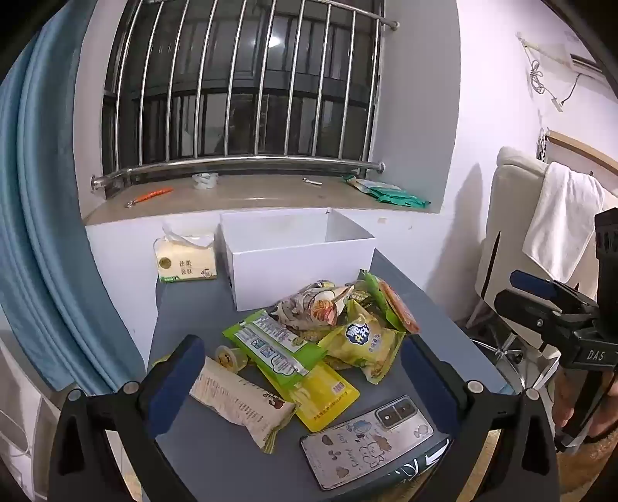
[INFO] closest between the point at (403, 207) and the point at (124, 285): point at (124, 285)
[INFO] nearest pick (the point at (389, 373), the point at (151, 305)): point at (389, 373)
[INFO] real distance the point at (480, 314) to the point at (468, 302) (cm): 16.6
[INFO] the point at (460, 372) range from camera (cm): 31.4
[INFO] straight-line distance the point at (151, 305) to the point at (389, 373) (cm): 66.2
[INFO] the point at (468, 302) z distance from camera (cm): 121.9
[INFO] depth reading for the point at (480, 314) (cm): 123.6
